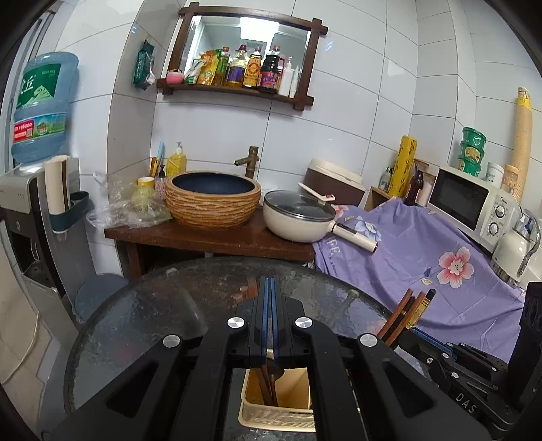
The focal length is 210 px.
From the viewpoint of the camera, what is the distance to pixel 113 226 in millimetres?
603

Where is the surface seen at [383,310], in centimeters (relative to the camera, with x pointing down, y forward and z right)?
(23.4, 49.6, 32.3)

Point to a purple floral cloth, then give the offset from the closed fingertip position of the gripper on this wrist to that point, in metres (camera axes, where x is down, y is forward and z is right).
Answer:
(423,258), offset (0.090, 0.550, 0.632)

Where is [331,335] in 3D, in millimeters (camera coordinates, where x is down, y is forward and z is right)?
(42, 72, 24)

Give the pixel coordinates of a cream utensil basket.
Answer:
(281, 407)

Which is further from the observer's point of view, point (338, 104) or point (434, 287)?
point (338, 104)

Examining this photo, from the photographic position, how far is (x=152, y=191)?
737mm

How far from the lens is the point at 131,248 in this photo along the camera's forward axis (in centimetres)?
65.2

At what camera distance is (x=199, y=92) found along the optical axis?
2.681 ft

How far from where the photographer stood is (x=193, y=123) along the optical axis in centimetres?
88.4

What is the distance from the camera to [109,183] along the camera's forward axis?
0.579 meters

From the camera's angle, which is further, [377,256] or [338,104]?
[338,104]

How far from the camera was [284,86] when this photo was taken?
791 millimetres

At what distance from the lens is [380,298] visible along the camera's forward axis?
2.096ft

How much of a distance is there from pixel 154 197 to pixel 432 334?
114.1cm

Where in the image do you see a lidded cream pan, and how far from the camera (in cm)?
[298, 217], 68.9 cm

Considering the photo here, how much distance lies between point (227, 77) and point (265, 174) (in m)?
0.534

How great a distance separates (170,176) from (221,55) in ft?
1.992

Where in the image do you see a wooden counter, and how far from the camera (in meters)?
[210, 237], 0.686 meters

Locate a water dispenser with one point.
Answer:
(37, 163)

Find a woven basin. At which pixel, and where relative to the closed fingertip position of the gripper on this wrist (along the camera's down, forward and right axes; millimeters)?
(213, 200), offset (-122, 509, -179)

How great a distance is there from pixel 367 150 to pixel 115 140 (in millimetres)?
1246

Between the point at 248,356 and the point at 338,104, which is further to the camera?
the point at 338,104
